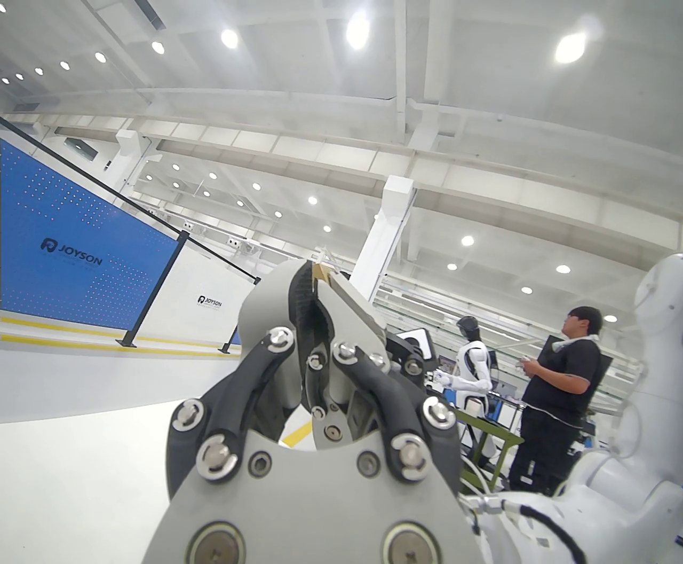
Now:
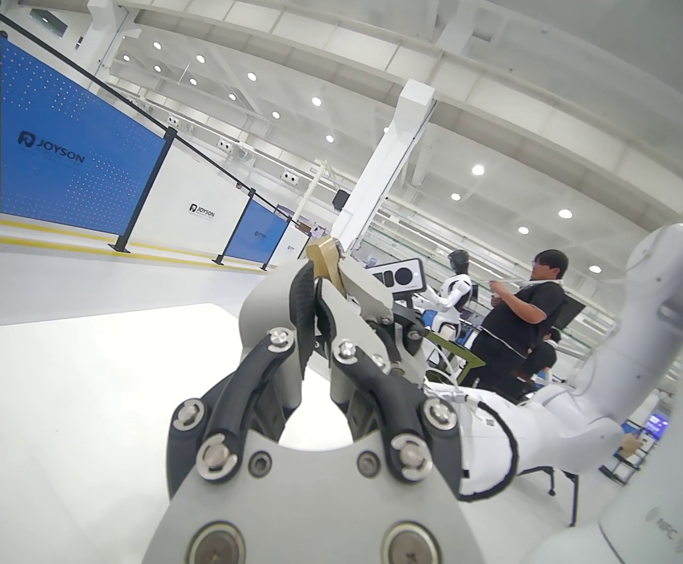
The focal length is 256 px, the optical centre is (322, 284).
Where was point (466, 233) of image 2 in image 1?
[470, 299]
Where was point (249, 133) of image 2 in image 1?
[255, 231]
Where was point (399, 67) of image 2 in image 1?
[380, 167]
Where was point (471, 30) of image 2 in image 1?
[437, 131]
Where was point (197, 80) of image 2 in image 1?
[210, 192]
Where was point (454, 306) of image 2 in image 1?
[475, 377]
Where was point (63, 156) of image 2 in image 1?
[82, 259]
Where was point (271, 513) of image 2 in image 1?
on the gripper
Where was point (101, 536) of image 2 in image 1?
out of view
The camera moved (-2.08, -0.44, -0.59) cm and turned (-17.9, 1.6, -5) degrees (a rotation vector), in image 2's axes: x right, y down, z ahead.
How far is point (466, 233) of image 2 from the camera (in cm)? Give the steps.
Match in image 1: (470, 299)
Lens distortion: small
Corrected for the turn = (470, 299) rotated by (17.9, -1.6, 5) degrees = (465, 231)
Shift in y = 231 - 233 = -2 px, too small to triangulate
Estimated depth ≈ 676.9 cm
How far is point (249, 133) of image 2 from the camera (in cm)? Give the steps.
Match in image 1: (255, 231)
Lens distortion: small
Corrected for the turn = (255, 231) rotated by (17.9, -1.6, 5) degrees = (247, 131)
Shift in x = 247 - 249 = -2 px, too small to triangulate
Estimated depth ≈ 732.1 cm
